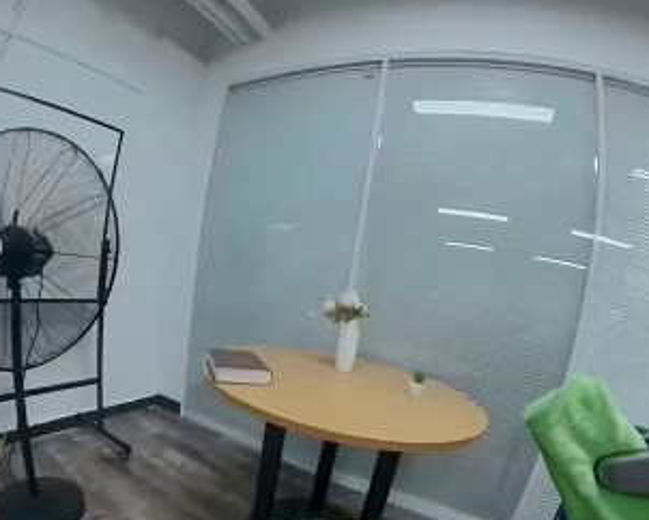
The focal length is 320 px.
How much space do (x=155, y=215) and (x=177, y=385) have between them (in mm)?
1218

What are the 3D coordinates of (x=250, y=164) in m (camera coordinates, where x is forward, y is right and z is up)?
(2.181, -0.473, 0.638)

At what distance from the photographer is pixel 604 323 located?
1244 mm

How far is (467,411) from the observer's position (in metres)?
0.939

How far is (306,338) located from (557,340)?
1290 mm

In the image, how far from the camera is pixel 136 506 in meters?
1.011

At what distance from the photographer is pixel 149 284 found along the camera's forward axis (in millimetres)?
2134

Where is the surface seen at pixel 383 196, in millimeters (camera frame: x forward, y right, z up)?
(1775, 308, 340)

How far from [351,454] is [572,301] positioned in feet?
4.489

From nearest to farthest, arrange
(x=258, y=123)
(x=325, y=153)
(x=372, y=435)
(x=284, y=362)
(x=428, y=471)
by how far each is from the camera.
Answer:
(x=372, y=435)
(x=284, y=362)
(x=428, y=471)
(x=325, y=153)
(x=258, y=123)

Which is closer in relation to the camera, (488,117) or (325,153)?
(488,117)

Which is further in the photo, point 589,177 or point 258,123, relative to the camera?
point 258,123

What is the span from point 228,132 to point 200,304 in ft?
4.026

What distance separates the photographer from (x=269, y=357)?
1.240 meters

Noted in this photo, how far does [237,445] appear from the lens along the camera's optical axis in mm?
1755

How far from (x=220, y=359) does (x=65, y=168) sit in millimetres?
884

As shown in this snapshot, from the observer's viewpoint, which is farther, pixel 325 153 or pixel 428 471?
pixel 325 153

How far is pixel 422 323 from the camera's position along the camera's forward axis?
156.2 centimetres

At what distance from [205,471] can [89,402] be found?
96.2 centimetres

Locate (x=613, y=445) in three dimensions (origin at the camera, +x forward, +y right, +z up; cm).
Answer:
(17.2, 22.5, -12.1)

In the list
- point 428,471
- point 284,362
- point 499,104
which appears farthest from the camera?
point 499,104

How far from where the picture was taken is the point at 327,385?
967 mm

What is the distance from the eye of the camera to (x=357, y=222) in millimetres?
1802
